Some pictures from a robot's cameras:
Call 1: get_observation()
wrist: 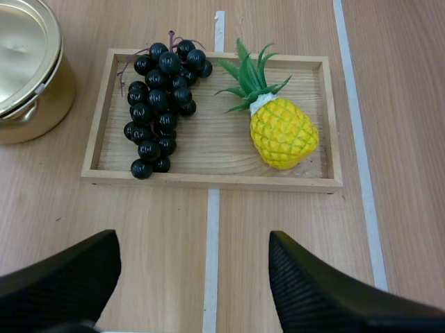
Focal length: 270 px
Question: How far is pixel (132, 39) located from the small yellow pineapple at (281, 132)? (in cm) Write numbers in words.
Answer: Twenty-five centimetres

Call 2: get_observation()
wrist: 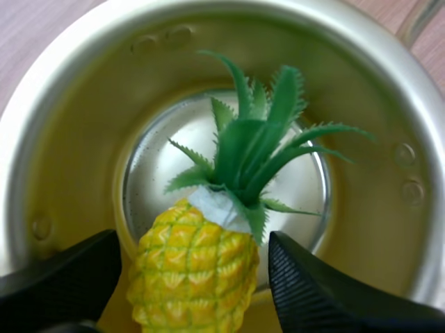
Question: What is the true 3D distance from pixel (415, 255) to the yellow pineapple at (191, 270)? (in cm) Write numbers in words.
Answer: Eight centimetres

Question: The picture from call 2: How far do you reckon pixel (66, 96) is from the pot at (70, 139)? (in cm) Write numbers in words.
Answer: Two centimetres

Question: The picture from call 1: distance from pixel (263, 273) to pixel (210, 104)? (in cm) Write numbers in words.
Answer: Nineteen centimetres

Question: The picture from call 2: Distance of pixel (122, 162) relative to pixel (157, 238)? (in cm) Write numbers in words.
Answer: Six centimetres

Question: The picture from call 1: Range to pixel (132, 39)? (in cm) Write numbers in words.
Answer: Thirty-five centimetres

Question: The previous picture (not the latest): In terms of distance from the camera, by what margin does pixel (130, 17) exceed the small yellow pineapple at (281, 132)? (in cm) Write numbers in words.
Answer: Twelve centimetres

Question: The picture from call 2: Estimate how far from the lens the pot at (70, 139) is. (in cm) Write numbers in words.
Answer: Eleven centimetres

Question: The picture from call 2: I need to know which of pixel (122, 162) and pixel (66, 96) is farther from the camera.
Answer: Pixel (122, 162)

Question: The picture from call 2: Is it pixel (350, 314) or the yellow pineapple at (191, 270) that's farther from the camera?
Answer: The yellow pineapple at (191, 270)

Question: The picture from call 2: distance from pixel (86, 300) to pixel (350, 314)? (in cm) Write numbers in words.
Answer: Eight centimetres

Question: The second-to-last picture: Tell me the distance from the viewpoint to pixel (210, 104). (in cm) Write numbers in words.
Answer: Thirty-one centimetres

